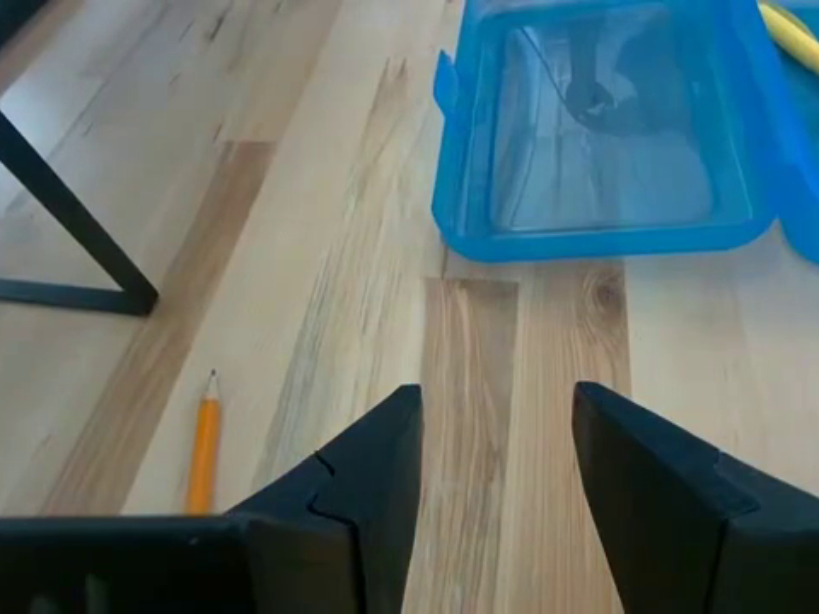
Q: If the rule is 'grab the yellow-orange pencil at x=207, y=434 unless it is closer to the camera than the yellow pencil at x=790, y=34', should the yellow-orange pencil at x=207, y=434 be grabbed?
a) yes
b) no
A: b) no
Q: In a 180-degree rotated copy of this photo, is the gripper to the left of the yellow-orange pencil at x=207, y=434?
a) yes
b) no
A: a) yes
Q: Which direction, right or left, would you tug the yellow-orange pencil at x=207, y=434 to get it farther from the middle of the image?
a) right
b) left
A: b) left
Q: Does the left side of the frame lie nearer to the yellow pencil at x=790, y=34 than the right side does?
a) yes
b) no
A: b) no
